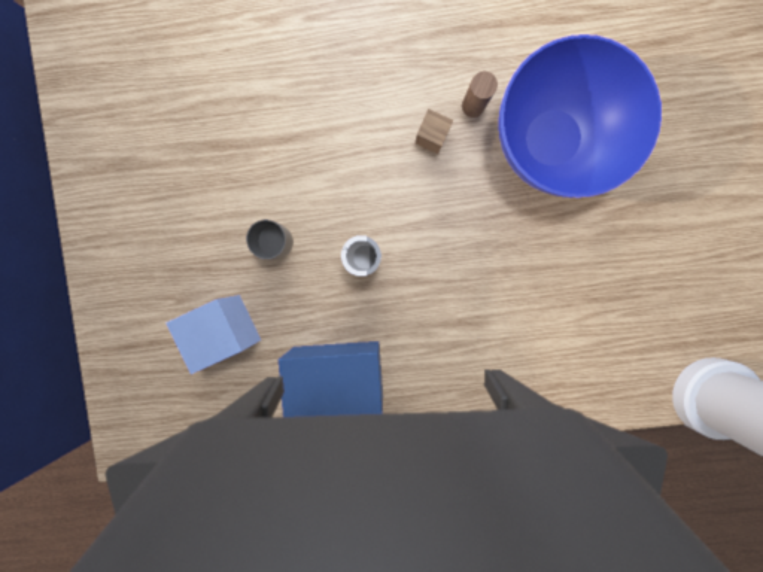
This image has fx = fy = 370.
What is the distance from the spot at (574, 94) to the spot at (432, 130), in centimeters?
16.5 centimeters
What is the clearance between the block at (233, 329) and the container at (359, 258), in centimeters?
13.5 centimeters
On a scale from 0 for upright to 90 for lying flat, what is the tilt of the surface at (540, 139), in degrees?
90°
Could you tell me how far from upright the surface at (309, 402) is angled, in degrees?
90°
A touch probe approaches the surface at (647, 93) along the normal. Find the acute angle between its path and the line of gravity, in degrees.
79°
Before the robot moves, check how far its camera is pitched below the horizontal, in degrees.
87°
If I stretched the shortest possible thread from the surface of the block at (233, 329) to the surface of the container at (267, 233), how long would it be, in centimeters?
5.6 centimeters
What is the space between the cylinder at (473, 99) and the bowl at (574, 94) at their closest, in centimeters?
0.9 centimeters
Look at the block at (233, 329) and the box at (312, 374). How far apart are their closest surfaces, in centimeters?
4.0 centimeters
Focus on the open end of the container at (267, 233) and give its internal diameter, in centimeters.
4.1 centimeters
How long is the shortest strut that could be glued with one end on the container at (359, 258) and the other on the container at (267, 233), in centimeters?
6.5 centimeters
